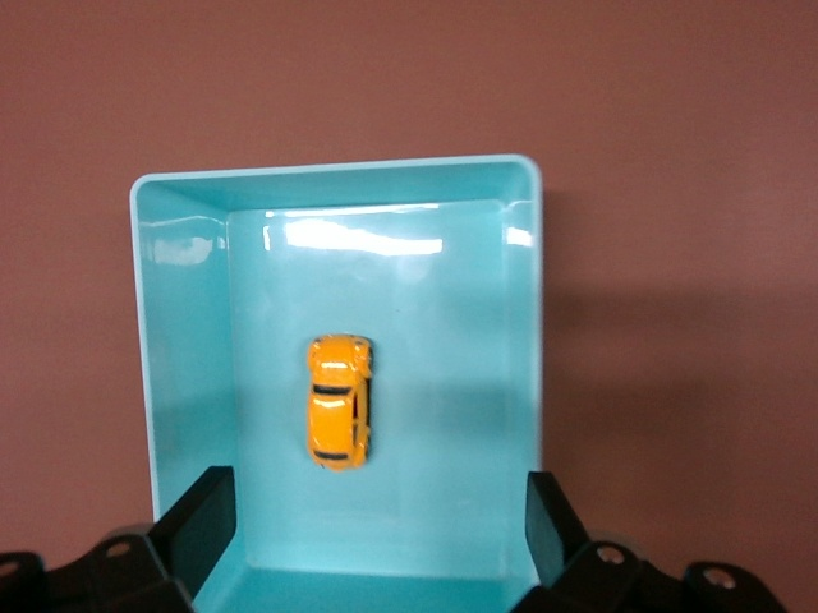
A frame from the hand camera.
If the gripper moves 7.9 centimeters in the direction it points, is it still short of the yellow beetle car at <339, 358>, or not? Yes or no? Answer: Yes
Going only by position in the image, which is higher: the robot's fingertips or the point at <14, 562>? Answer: The robot's fingertips
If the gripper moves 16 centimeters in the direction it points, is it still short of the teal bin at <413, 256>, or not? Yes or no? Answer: Yes
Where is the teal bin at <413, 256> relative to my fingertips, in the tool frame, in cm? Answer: 1.0 centimeters right, 8.6 centimeters up and 21.9 centimeters forward
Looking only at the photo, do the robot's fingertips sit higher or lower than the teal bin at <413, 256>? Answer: Lower
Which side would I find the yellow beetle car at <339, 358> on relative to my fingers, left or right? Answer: Left
